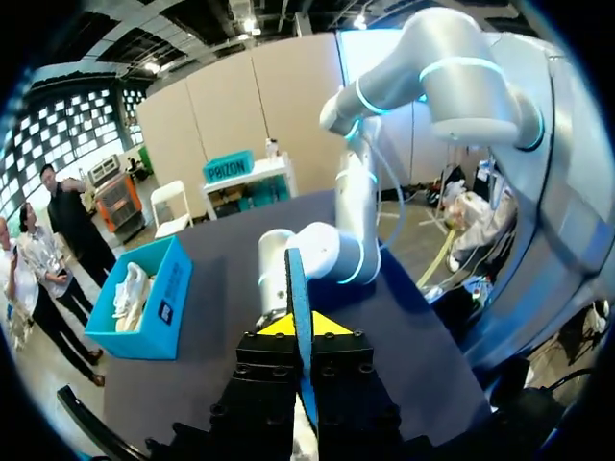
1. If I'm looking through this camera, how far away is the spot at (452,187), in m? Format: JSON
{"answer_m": 1.81}
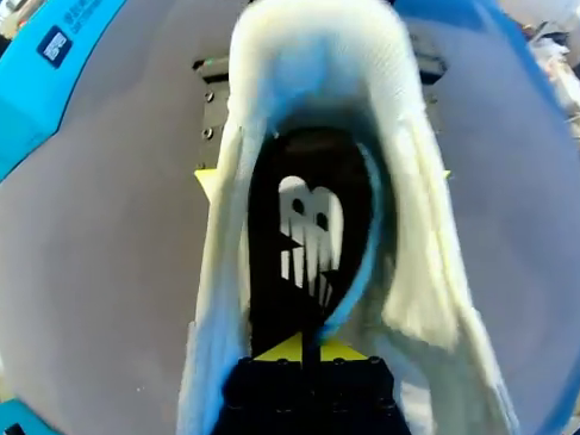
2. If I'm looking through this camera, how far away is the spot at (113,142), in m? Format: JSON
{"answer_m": 0.18}
